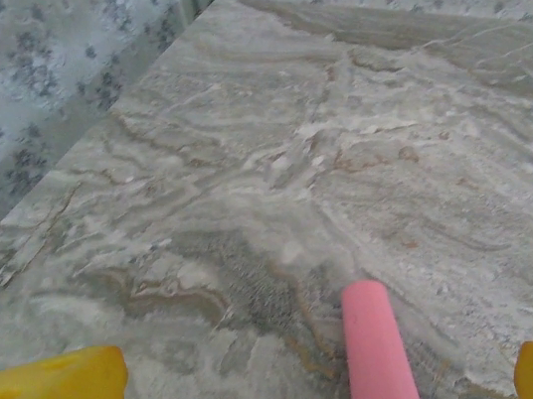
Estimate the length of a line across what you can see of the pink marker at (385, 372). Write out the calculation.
Physical size ≈ 2.5 cm
Opposite edges: (349, 383), (410, 365)
Apparent size = √((410 − 349)² + (383 − 365)²) = 64 px
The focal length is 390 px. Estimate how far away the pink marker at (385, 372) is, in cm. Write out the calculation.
Distance = focal length × physical size / apparent size = 390 × 2.5 / 64 = 15.2 cm
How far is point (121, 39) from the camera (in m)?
0.385
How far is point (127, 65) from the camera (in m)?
0.399
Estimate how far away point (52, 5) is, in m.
0.301
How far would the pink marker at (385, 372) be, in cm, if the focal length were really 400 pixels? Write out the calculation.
Distance = focal length × physical size / apparent size = 400 × 2.5 / 64 = 15.6 cm
